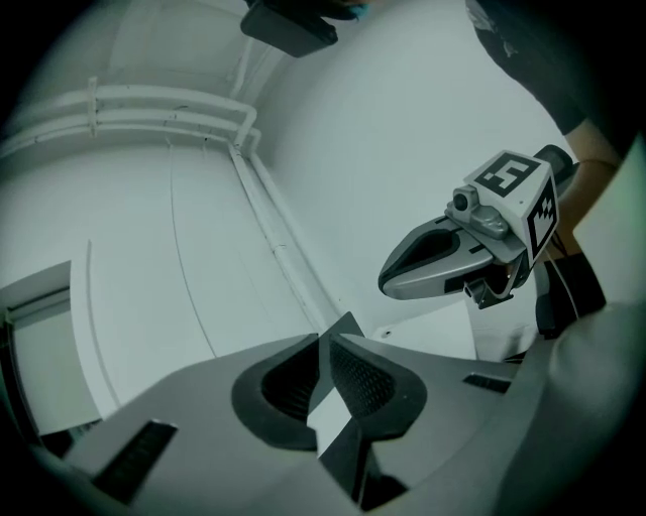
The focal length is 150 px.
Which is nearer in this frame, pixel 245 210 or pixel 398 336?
pixel 398 336

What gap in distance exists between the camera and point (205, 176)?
0.867 m

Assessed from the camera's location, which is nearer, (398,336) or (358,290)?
(398,336)

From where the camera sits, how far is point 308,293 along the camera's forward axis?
0.846m

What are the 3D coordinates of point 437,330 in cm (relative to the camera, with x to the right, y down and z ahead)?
(52.4, 32.4, 57.0)

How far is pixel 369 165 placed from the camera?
887 millimetres

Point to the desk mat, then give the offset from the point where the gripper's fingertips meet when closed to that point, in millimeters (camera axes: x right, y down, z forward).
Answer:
[349,325], offset (142, 325, 727)

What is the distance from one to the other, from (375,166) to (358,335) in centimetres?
105.9

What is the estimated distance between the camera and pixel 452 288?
0.340 ft

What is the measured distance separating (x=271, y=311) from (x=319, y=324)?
0.264m

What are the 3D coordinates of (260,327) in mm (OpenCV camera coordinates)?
(-311, 332, 686)

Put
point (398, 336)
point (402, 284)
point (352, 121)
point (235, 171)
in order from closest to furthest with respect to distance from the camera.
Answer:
point (402, 284) → point (398, 336) → point (352, 121) → point (235, 171)

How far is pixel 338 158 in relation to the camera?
1010mm

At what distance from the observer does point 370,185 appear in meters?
0.909

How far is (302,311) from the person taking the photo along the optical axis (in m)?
0.878

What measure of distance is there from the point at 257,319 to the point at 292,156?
1415 millimetres

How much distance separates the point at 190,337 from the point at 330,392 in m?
0.662

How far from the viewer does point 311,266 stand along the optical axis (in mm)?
1052
